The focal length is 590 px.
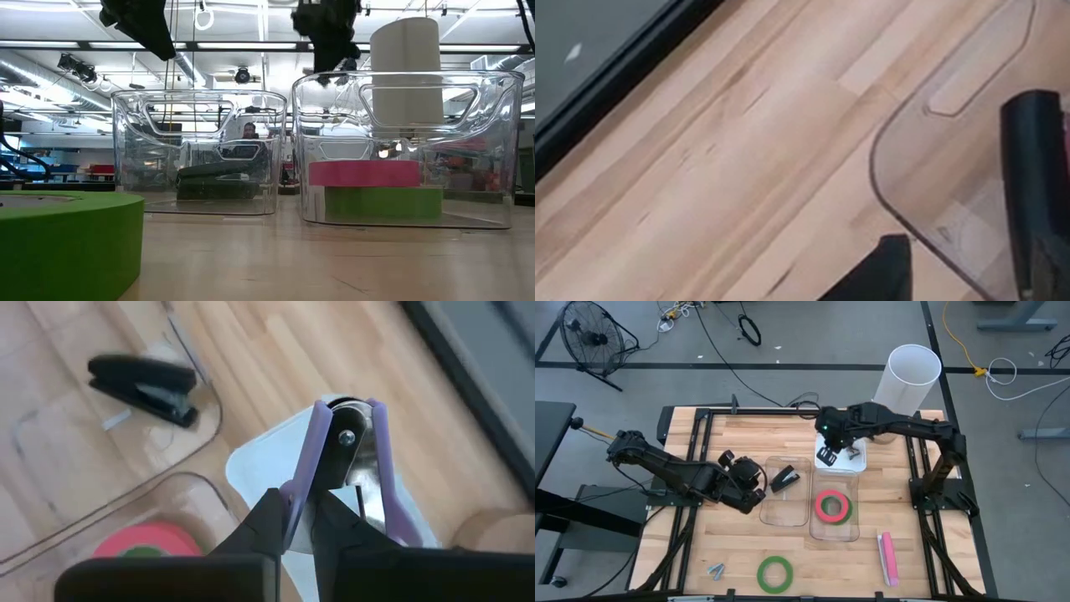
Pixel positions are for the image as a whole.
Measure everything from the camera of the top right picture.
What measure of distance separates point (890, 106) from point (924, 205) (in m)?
0.075

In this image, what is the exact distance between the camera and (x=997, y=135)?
343mm

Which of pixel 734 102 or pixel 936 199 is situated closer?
pixel 936 199

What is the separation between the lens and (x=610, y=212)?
43.3 centimetres

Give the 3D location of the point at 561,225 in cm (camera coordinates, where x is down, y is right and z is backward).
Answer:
(5.2, -16.1, -44.4)

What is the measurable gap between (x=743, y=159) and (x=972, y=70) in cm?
18.8

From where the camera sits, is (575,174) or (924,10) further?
(575,174)

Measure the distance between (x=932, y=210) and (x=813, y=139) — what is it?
0.317 feet

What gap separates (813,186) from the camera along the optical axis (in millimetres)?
378

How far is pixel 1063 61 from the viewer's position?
13.63 inches

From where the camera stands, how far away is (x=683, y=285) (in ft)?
1.259

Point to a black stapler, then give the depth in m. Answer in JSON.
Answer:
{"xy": [1058, 186], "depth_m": 0.265}

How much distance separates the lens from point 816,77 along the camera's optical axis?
417 mm

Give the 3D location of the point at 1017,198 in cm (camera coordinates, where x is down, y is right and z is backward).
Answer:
(2.3, 10.4, -27.2)

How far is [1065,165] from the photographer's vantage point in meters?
0.270

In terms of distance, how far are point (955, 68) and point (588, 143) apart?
0.306 meters

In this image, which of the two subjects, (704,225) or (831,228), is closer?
(831,228)

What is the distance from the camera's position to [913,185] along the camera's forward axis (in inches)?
13.82
